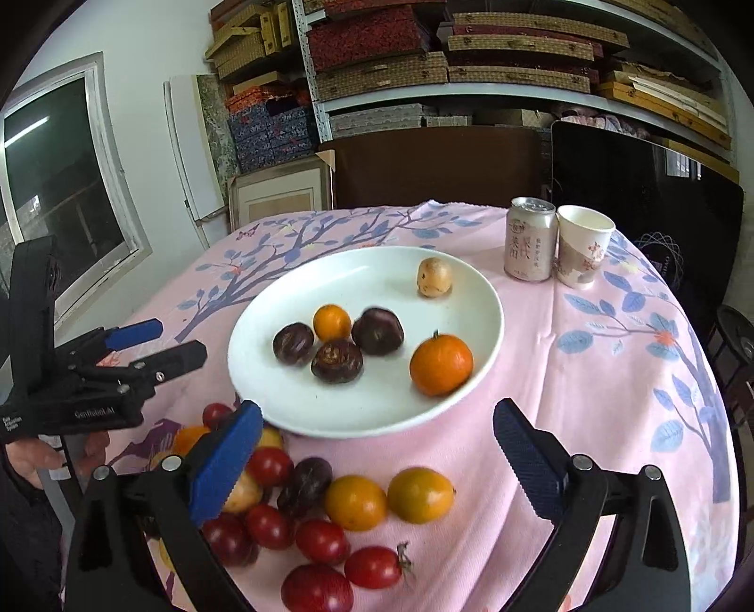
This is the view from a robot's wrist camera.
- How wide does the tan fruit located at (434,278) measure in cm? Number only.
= 3.7
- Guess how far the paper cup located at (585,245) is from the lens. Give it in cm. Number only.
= 24.7
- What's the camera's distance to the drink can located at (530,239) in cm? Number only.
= 28.2
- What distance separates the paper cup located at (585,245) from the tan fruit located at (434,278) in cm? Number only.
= 17.5
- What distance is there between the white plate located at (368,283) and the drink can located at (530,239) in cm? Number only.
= 19.7
